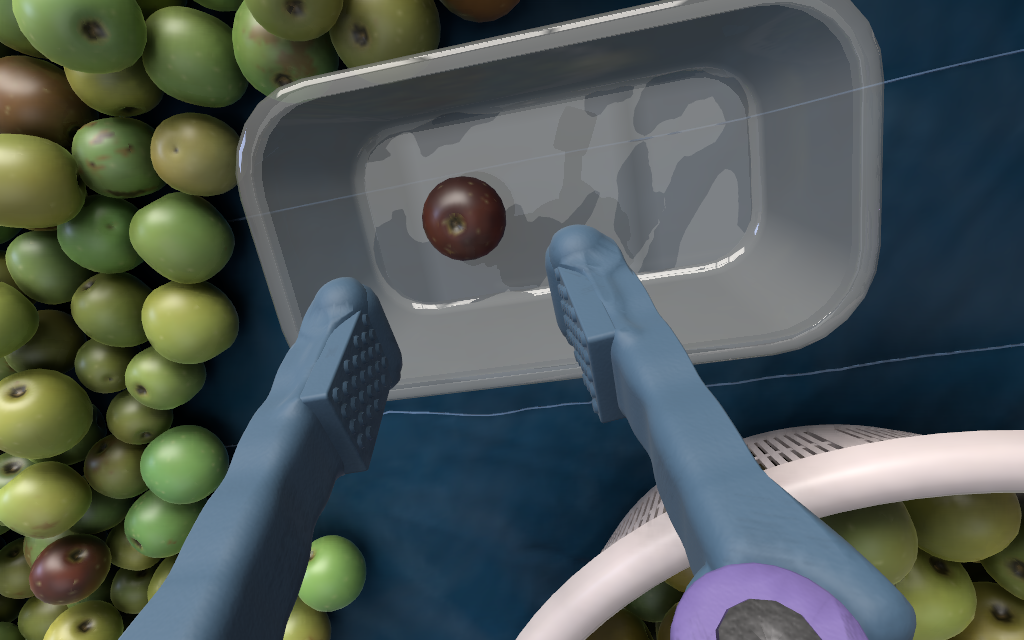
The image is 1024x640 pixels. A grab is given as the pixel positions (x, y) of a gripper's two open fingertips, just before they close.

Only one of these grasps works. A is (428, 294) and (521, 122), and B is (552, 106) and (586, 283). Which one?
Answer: A

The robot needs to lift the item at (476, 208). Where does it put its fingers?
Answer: [[427, 153], [512, 269]]

